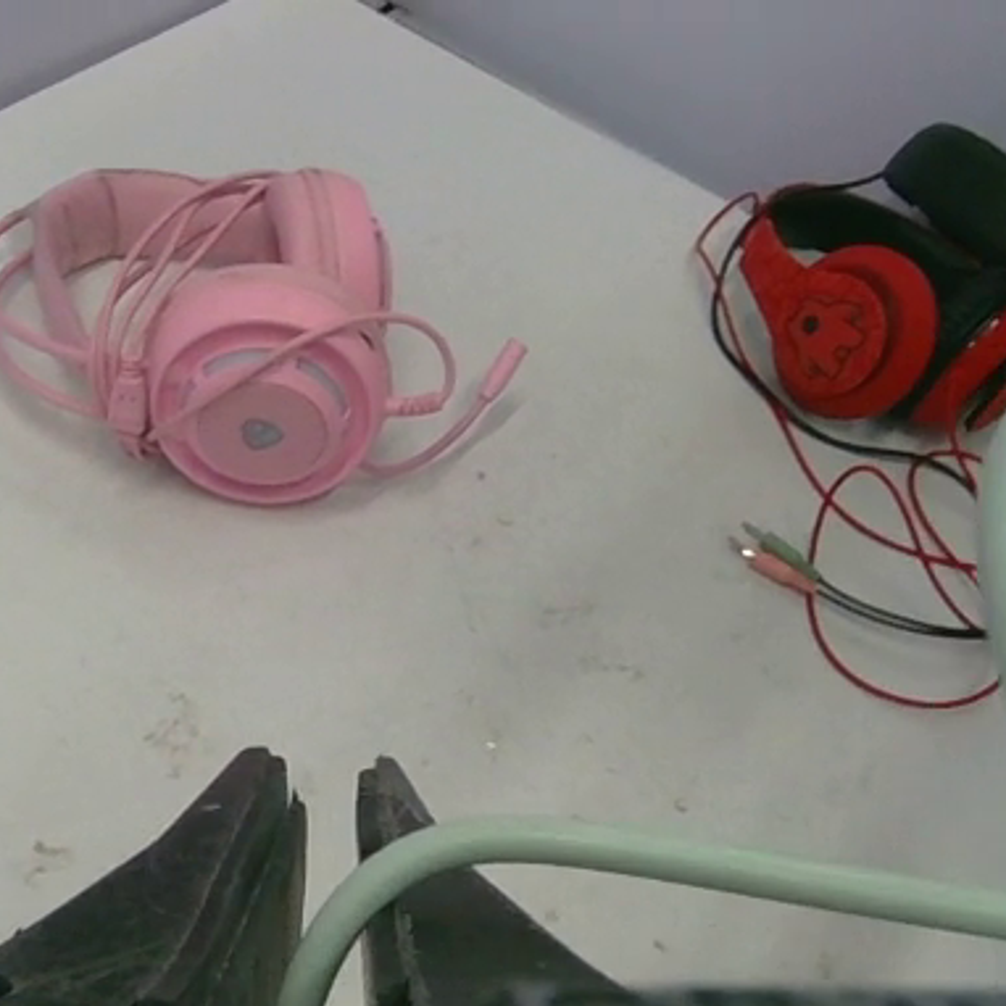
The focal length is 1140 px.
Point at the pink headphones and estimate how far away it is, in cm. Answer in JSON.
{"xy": [230, 362], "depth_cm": 45.0}
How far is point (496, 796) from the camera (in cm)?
45.5
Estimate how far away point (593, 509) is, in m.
0.55
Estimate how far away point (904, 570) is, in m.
0.56
